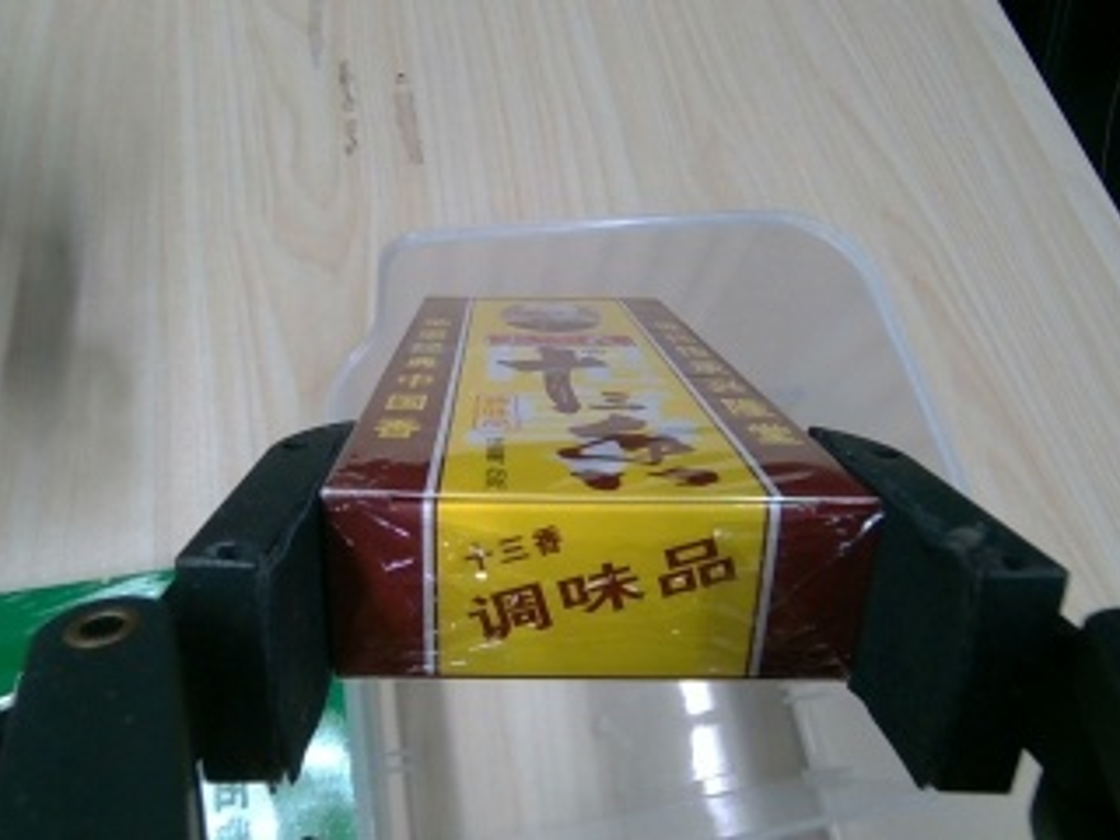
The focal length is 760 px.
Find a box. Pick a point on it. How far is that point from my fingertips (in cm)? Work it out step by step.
Where the fingertips would meet: at (563, 464), depth: about 11.2 cm
Box: at (600, 523), depth: about 7.8 cm
Forward = object depth - fingertip depth = 7.8 - 11.2 = -3.4 cm
Right of the fingertips: about 0.1 cm
Down from the fingertips: about 0.4 cm
Distance = sqrt(forward^2 + right^2 + down^2) = sqrt((-3.4)^2 + 0.1^2 + 0.4^2) = 3.4 cm
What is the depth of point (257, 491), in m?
0.080
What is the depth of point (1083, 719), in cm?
6.1
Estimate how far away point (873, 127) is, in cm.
34.8
